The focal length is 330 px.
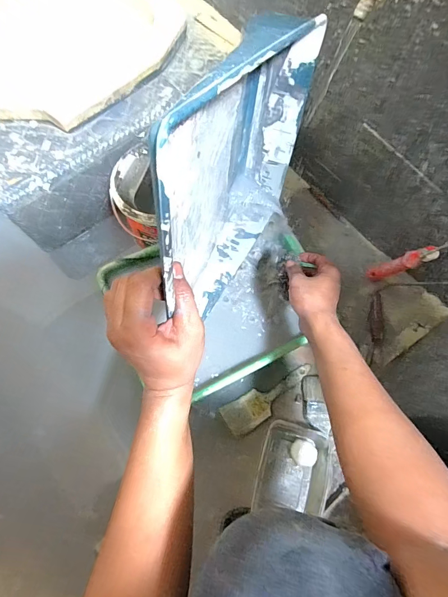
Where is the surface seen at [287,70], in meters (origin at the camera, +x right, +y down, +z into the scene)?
(0.085, -0.307, 0.448)

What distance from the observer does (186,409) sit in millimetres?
342

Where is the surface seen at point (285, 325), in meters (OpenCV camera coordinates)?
(0.118, 0.051, 0.640)

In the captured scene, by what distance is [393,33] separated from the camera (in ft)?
1.628

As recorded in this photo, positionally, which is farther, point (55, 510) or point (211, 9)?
point (211, 9)

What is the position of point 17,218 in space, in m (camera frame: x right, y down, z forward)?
(-0.394, -0.153, 0.635)

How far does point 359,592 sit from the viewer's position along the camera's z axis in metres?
0.202

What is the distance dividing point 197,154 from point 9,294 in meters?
0.788

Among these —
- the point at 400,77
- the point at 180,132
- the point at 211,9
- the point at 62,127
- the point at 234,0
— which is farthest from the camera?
the point at 211,9

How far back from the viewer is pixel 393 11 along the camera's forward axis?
0.478 m

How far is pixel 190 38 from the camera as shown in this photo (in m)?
0.724

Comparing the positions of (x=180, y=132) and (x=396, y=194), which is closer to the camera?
(x=180, y=132)

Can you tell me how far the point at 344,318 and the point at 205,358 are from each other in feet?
1.103

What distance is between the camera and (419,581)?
237 millimetres

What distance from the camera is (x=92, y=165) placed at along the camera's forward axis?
659mm

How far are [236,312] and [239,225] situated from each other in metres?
0.178

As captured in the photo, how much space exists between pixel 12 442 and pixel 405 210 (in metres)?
0.956

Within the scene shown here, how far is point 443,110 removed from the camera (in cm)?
51.0

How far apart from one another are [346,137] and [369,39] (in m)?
0.171

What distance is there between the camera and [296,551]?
0.214 meters

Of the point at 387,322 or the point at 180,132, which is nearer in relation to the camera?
the point at 180,132

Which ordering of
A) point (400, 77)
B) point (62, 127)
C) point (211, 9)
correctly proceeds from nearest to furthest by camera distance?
point (400, 77) → point (62, 127) → point (211, 9)

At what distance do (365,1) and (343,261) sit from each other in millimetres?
504
